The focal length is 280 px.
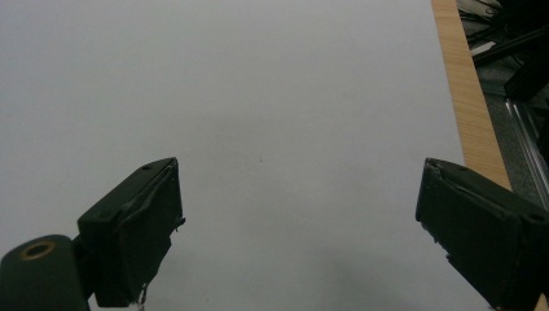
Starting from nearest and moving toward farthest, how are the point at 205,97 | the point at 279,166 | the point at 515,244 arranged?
the point at 515,244 → the point at 279,166 → the point at 205,97

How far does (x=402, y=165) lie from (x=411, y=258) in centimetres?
5.3

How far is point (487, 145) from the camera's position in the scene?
0.195 meters

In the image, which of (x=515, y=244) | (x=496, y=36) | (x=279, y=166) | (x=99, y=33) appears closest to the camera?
(x=515, y=244)

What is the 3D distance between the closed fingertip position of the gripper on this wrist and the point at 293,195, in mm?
38

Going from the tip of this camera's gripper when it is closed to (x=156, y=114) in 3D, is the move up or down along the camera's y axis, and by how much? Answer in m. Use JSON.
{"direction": "up", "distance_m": 0.031}

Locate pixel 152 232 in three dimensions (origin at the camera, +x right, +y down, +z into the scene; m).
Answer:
(-0.032, 0.020, 0.074)

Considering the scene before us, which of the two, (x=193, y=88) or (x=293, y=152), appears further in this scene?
(x=193, y=88)

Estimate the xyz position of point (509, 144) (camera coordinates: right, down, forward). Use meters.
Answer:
(0.823, -0.037, 0.976)

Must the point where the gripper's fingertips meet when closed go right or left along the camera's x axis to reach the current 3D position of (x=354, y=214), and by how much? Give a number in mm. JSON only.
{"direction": "right", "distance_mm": 32}

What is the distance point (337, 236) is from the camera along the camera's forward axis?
137 mm

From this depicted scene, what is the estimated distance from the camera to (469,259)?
75mm

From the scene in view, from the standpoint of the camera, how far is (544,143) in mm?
912

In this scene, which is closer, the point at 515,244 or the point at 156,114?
the point at 515,244

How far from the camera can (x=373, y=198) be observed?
0.491 feet

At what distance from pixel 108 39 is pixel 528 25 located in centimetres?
159.8

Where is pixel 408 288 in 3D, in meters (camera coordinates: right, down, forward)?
(0.060, 0.060, 0.126)

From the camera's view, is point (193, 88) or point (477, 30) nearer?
point (193, 88)

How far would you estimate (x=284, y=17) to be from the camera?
241mm

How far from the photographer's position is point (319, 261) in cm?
13.0

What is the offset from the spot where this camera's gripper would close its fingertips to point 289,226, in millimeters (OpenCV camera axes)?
(-1, 28, 26)

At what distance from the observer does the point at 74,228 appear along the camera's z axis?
13.1 centimetres

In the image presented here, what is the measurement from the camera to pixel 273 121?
0.175 meters

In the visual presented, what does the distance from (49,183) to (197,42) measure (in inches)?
5.34

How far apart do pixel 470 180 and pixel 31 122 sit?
21.6 cm

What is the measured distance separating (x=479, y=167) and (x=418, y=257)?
3.65 inches
